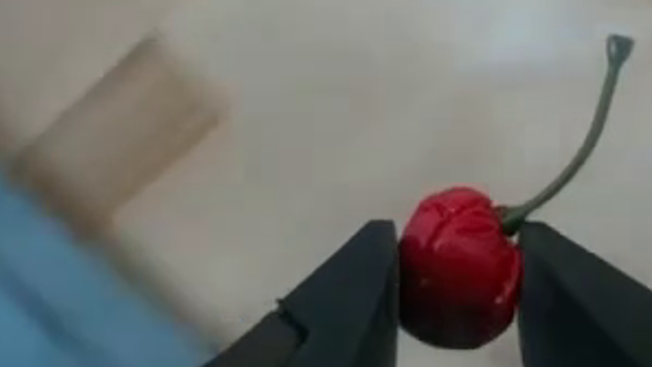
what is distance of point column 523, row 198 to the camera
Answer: 152 mm.
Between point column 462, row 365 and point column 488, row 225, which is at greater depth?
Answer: Point column 462, row 365.
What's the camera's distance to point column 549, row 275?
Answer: 85 mm.
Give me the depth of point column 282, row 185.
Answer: 152 mm.
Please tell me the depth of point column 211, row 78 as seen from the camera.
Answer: 147 mm.
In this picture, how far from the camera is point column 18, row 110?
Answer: 149 mm.
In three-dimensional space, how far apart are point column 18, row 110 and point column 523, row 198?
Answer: 107 mm.
